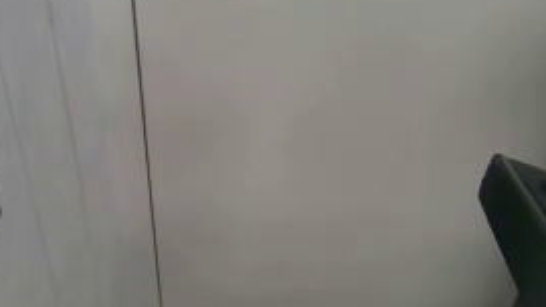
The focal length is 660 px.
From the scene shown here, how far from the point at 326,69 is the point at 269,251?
22.2cm

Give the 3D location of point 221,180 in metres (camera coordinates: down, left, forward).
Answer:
(0.027, 0.051, 0.645)

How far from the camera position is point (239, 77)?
1.902 ft

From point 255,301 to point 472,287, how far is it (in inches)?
9.52

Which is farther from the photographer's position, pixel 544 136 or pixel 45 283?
pixel 544 136

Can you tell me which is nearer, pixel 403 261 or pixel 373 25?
pixel 373 25

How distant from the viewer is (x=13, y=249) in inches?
13.16

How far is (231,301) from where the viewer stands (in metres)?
0.756

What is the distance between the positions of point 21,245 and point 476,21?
40.0cm

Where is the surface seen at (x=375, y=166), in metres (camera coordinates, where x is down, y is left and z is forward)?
(0.014, -0.096, 0.646)

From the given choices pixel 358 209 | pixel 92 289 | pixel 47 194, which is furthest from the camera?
pixel 358 209

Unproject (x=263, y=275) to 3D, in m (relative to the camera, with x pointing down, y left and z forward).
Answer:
(0.137, 0.010, 0.732)

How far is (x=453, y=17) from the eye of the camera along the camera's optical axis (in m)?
0.562

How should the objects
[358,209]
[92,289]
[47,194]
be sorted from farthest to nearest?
[358,209] > [92,289] > [47,194]

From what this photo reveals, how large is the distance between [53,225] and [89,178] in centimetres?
10.5

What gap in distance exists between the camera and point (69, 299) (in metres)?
0.461

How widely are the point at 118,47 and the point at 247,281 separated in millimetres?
313

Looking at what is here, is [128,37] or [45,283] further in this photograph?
[128,37]

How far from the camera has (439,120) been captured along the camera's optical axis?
2.030ft

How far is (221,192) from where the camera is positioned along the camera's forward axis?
2.145 ft

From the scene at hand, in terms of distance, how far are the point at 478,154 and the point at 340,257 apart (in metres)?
0.178

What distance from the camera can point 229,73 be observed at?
1.890 feet

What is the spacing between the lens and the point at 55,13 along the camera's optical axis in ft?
1.348
